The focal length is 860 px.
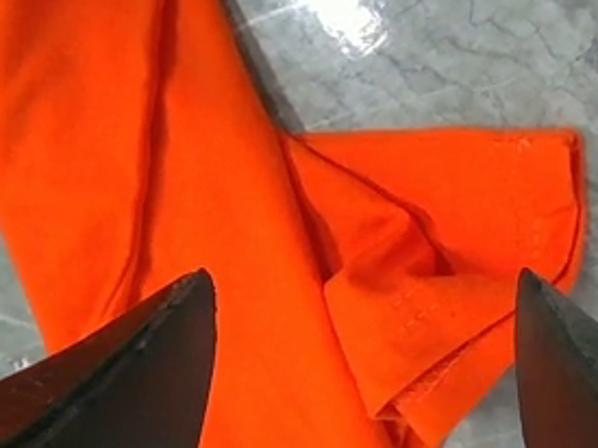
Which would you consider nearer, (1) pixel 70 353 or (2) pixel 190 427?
(1) pixel 70 353

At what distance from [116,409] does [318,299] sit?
0.14 m

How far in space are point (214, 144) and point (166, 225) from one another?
0.104 ft

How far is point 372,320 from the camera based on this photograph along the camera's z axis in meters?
0.22

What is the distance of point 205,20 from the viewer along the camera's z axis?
0.25 metres

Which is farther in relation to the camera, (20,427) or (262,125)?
(262,125)

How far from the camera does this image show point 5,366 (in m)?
0.33

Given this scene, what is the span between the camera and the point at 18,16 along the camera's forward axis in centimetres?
25.8

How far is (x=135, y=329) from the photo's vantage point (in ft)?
0.39

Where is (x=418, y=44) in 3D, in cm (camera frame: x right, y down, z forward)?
(3.3, -4.9, 23.1)

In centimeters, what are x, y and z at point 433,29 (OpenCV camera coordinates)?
(3.7, -5.3, 22.8)

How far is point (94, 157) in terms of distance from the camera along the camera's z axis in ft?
0.87

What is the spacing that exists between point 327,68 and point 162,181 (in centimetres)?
6.1

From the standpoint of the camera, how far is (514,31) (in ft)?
0.72

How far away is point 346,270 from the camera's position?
0.23m

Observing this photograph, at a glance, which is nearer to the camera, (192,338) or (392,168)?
(192,338)

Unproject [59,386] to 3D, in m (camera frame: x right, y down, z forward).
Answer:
(-0.026, 0.018, 0.098)

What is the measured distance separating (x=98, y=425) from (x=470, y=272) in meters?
0.16

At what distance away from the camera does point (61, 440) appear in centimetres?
8.5

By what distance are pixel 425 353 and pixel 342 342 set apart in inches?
1.14

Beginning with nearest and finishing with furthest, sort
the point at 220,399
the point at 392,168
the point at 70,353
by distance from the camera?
the point at 70,353 → the point at 392,168 → the point at 220,399

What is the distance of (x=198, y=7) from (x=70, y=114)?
0.05 m

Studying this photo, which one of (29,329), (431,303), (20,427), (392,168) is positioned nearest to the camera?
(20,427)
